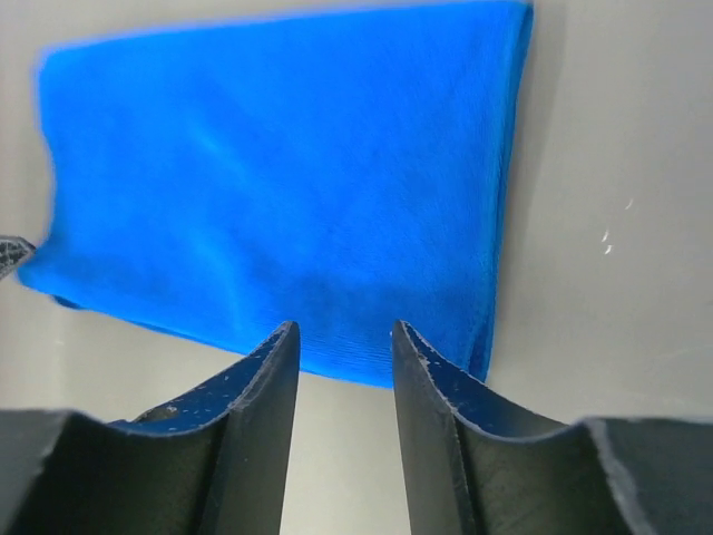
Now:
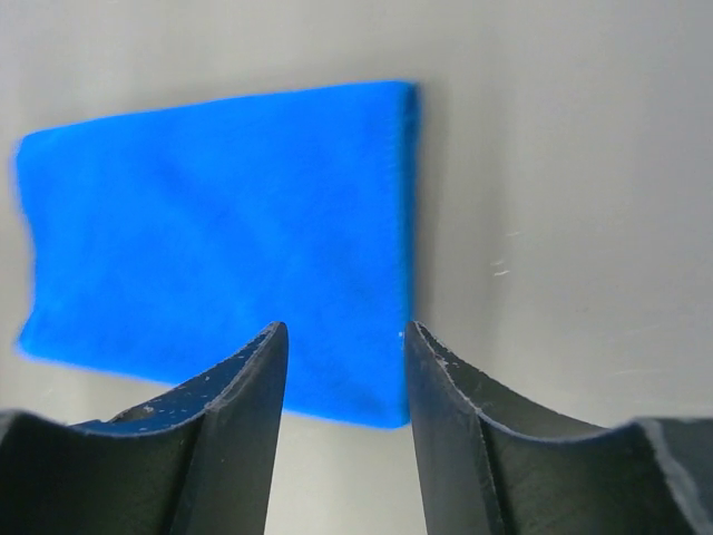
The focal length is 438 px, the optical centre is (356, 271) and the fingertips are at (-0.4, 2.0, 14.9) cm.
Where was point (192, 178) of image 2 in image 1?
[236, 108]
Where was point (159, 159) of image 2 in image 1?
[199, 84]
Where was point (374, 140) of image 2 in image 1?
[473, 70]
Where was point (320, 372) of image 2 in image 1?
[372, 333]
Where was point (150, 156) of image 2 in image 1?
[190, 80]
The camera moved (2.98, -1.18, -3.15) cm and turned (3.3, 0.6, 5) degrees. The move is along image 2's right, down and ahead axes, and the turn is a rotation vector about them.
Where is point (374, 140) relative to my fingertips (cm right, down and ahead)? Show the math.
Same point in image 1: (473, 70)
Lens distortion: small
With the camera's turn undone = (473, 70) rotated by (-3.3, -0.6, -5) degrees = (449, 91)
Disparity in x = 449 − 374 = 75 px
Pixels from centre = 449 − 356 = 93 px
Depth = (focal length × move right − pixels from centre × move ahead) / disparity = (438 × 2.98 − 93 × (-3.15)) / 75 = (1305.24 − (-292.95)) / 75 = 1598.19 / 75 = 21.3 cm
Right of the camera = (x − centre x) × depth / focal length = (374 − 356) × 21.3 / 438 = 0.9 cm
Down from the camera = (y − centre y) × depth / focal length = (140 − 271) × 21.3 / 438 = -6.4 cm
Offset = (right, down, depth) − fingertips = (0.9, -6.4, 21.3) − (-0.4, 2.0, 14.9) = (1.3, -8.4, 6.4) cm
Between the fingers? no
